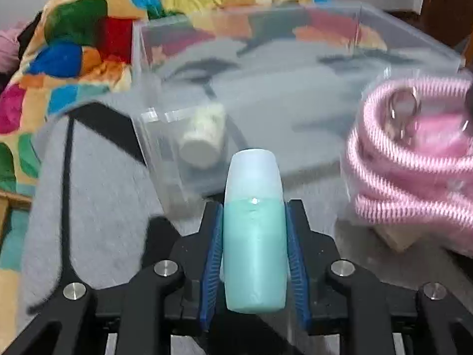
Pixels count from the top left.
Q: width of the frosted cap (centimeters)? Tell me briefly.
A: 2.2 centimeters
